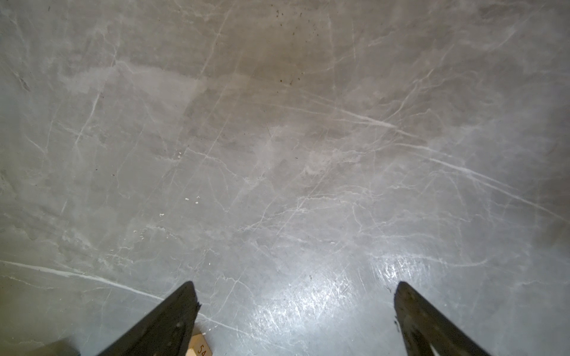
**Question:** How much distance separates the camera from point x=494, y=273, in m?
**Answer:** 0.148 m.

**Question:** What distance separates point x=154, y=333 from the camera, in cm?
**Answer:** 6.8 cm.

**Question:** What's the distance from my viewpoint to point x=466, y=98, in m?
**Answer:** 0.131 m.

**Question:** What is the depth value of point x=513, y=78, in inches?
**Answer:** 5.0 in.

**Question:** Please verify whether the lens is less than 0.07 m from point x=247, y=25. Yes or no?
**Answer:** No.

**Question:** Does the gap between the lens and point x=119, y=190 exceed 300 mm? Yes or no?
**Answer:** No.

